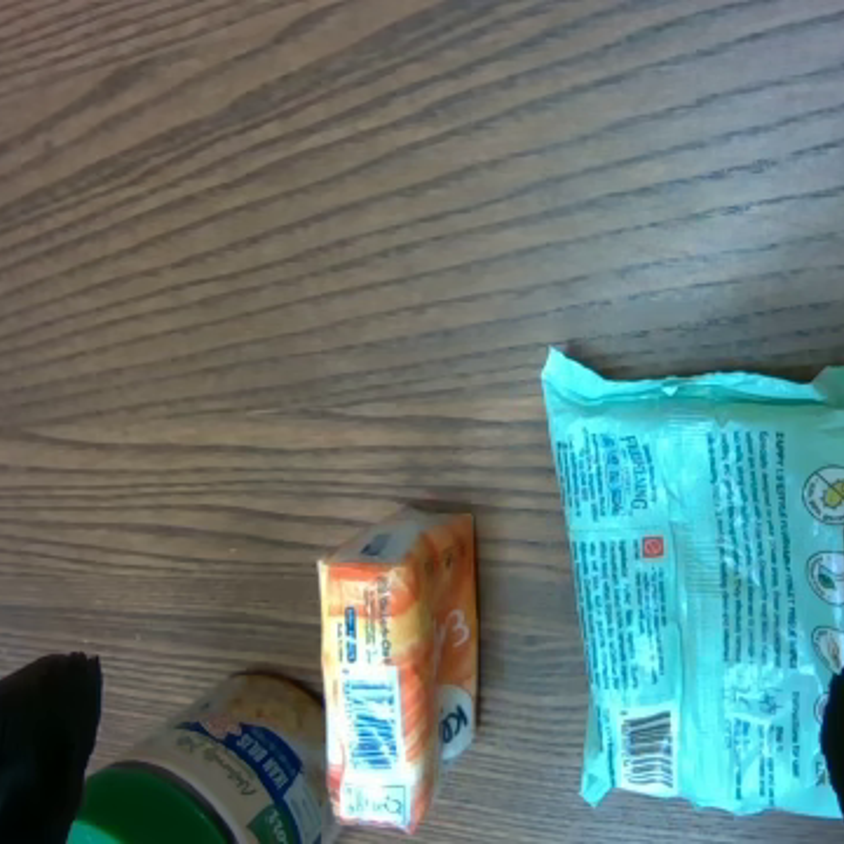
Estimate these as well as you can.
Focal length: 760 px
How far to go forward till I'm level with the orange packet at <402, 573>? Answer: 8.2 centimeters
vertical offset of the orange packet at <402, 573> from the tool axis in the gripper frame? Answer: 4.1 centimeters down
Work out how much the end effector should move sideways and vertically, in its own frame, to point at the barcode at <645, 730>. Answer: 4.7 centimeters right / 8.4 centimeters down
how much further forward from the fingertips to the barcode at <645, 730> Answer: 7.4 centimeters
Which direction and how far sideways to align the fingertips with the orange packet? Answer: 1.6 centimeters left
